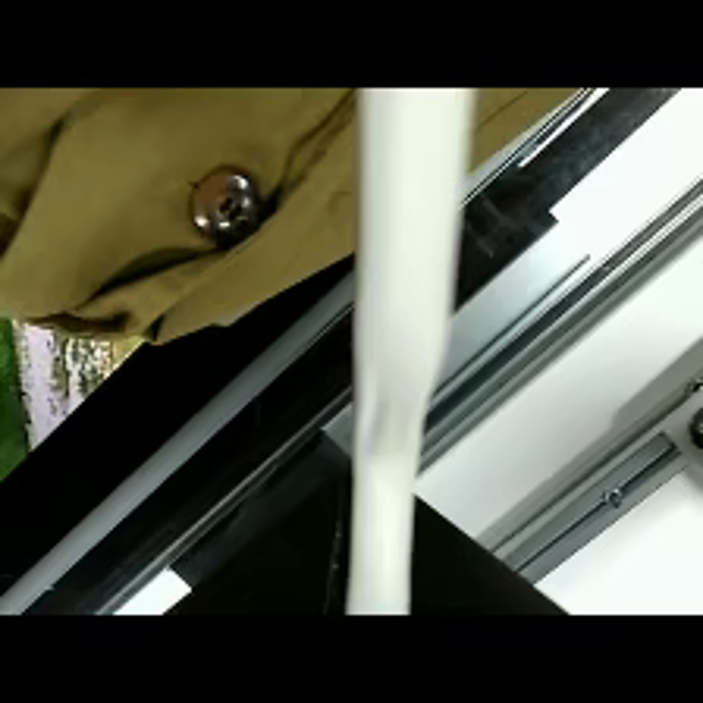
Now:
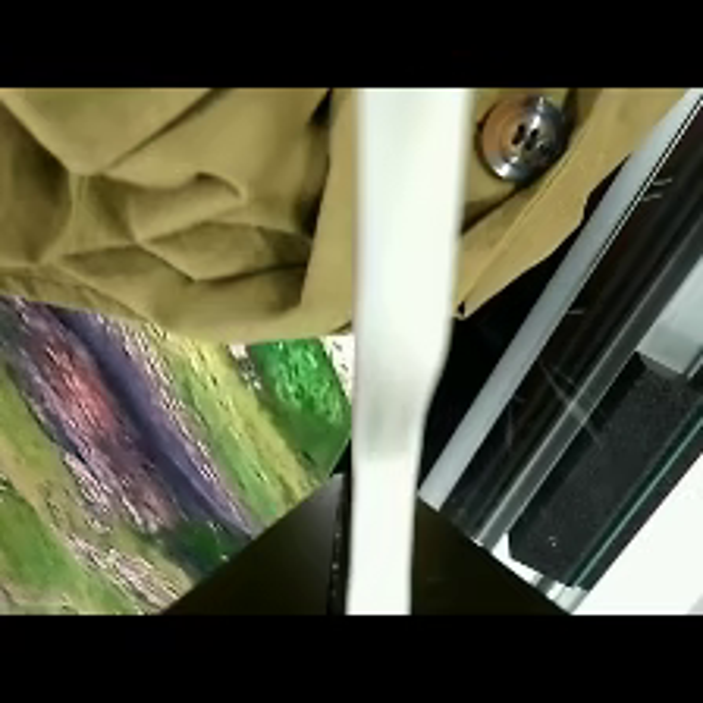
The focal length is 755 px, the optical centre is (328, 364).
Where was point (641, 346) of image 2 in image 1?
[320, 431]
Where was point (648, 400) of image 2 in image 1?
[313, 478]
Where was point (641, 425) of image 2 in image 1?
[303, 499]
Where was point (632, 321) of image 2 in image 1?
[318, 407]
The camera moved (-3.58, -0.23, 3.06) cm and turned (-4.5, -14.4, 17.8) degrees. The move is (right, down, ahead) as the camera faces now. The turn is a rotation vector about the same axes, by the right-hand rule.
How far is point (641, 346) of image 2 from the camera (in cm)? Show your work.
In image 1: (320, 431)
Lens distortion: small
With the camera's turn undone = (320, 431) rotated by (4.5, 14.4, -17.8) degrees = (522, 343)
Parallax in x = 522 - 641 = -119 px
Pixels from centre = 522 - 328 = 194 px
Depth = (focal length * move right - pixels from centre * move ahead) / parallax = (755 * (-3.58) - 194 * 3.06) / (-119) = (-2702.9 - 593.64) / (-119) = -3296.54 / (-119) = 27.7 cm
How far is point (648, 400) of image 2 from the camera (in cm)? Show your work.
In image 1: (313, 478)
Lens distortion: small
With the camera's turn undone = (313, 478) rotated by (4.5, 14.4, -17.8) degrees = (530, 390)
Parallax in x = 530 - 648 = -118 px
Pixels from centre = 530 - 328 = 202 px
Depth = (focal length * move right - pixels from centre * move ahead) / parallax = (755 * (-3.58) - 202 * 3.06) / (-118) = (-2702.9 - 618.12) / (-118) = -3321.02 / (-118) = 28.1 cm
